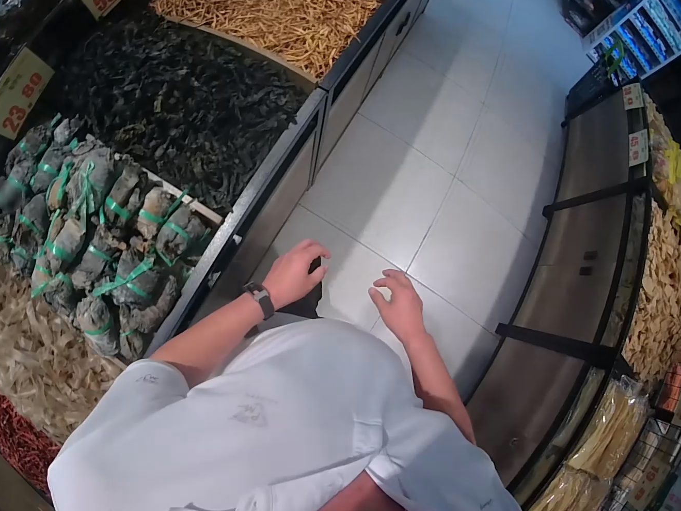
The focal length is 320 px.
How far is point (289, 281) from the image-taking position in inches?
20.34

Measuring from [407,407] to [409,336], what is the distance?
0.252 metres

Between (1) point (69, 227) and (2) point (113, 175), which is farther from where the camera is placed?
(2) point (113, 175)

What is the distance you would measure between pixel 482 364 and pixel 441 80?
168.1 centimetres

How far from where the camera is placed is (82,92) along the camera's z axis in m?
0.469

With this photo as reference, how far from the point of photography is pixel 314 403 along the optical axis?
255mm

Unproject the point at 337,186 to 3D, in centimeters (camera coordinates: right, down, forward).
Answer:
(-0.9, -33.6, 153.6)

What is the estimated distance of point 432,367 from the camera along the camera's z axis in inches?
20.70

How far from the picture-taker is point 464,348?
5.187 ft

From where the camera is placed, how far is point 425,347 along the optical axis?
548mm

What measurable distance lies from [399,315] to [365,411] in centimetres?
30.2

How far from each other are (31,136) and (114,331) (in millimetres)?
534

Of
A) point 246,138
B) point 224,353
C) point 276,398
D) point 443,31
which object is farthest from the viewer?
point 443,31

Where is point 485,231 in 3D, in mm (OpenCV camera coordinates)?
(852, -134, 1708)

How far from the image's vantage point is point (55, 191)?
16.94 inches

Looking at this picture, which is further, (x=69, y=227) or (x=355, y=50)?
(x=355, y=50)

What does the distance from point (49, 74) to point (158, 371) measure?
0.795 m

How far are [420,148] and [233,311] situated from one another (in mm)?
1510

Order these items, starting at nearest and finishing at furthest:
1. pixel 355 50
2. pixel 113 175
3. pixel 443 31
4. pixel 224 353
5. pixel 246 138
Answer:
pixel 224 353, pixel 113 175, pixel 246 138, pixel 355 50, pixel 443 31

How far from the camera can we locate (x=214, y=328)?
0.429 m

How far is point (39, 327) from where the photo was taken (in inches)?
18.55

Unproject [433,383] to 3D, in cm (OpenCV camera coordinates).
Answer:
(17.1, 22.1, 50.9)
